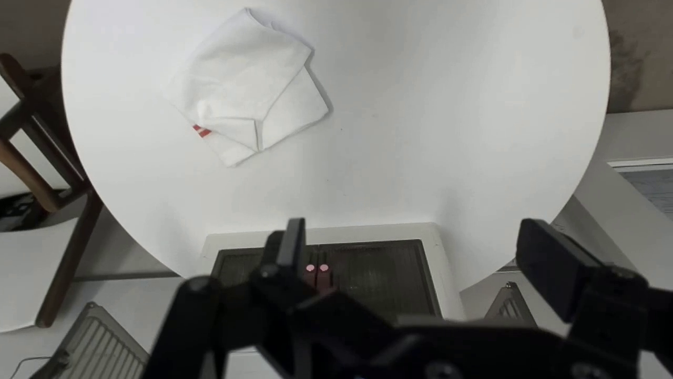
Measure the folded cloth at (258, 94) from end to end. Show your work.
True size ≈ 20.4 cm
Edges: (210, 36), (291, 134)
Size in pixels = sqrt((291 - 210)^2 + (134 - 36)^2) = 127 px
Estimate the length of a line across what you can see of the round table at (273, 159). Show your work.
True size ≈ 95.3 cm
Edges: (81, 159), (590, 159)
Size in pixels = 590 - 81 = 509 px
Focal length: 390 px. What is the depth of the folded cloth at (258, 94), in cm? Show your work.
Distance = focal length * true size / size in pixels = 390 * 20.4 / 127 = 62.6 cm
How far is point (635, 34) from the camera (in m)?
1.283
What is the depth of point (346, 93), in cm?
65.7
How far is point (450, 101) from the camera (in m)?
0.658
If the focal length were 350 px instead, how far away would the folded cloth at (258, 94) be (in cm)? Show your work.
Distance = focal length * true size / size in pixels = 350 * 20.4 / 127 = 56.2 cm
